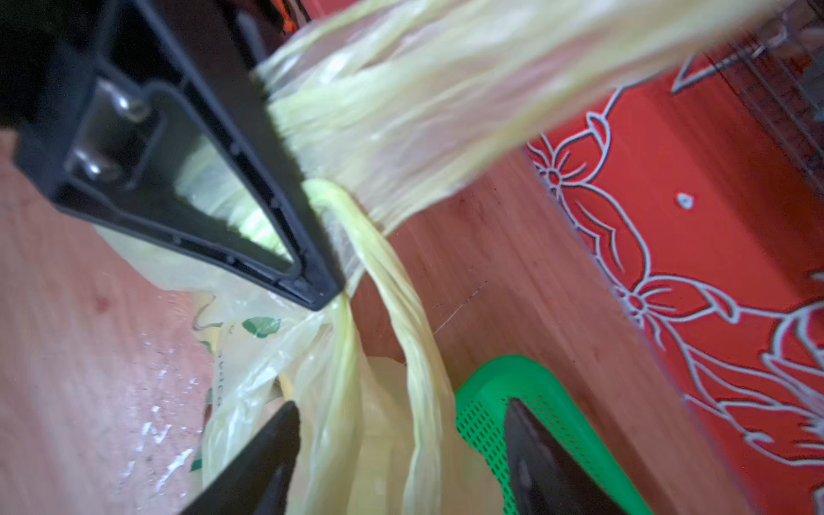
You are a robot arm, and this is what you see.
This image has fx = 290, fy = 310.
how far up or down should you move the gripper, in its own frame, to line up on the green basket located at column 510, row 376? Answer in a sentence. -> Move 16.6 cm down.
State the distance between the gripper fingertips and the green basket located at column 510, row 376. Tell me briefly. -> Something like 25.9 cm.
